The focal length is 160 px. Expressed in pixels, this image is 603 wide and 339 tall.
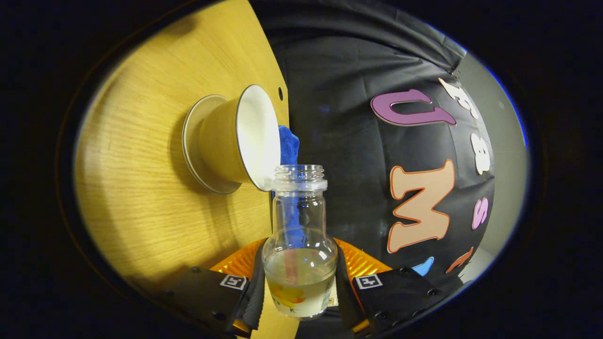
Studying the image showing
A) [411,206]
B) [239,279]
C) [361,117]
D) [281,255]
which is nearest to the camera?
[239,279]

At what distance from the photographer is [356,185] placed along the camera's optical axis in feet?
1.59

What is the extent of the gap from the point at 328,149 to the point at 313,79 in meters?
0.38

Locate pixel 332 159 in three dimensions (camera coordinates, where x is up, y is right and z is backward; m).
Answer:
(0.056, 0.105, -0.513)

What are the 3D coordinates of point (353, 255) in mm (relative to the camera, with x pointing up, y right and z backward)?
(-74, 41, -98)

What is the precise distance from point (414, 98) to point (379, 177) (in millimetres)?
442

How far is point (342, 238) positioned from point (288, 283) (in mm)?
457

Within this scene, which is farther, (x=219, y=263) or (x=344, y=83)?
(x=344, y=83)

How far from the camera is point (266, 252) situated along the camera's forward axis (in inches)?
3.86

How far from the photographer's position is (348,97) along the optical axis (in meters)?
0.51

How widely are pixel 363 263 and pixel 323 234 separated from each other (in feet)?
0.14

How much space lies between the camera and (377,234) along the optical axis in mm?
444

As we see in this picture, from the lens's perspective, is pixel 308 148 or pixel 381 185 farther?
pixel 308 148

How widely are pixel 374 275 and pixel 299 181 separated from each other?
8.5 centimetres

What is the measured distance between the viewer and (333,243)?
4.14 inches

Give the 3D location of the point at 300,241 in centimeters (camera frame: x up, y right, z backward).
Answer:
(-5.4, -0.1, -9.5)

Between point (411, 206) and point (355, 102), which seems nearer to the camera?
point (411, 206)

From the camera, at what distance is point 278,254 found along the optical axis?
0.302ft

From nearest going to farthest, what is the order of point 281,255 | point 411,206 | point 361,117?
1. point 281,255
2. point 411,206
3. point 361,117

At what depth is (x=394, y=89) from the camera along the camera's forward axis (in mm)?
475

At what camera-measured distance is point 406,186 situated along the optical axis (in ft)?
1.42

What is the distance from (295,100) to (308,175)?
0.58 meters

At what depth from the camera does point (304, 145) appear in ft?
1.78
